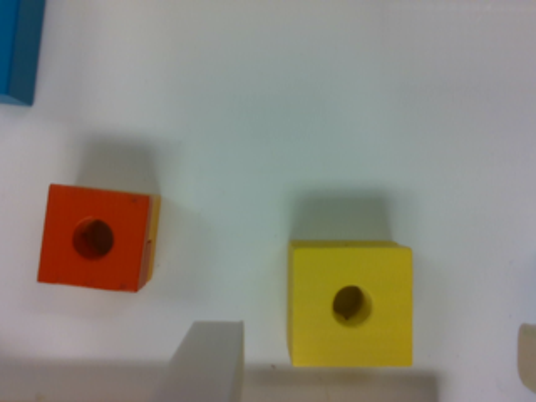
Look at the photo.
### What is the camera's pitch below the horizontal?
88°

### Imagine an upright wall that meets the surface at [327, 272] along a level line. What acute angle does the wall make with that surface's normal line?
1°

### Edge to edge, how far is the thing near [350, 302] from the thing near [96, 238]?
6 centimetres

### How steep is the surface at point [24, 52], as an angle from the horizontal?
90°

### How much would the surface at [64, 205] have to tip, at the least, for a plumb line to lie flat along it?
86°

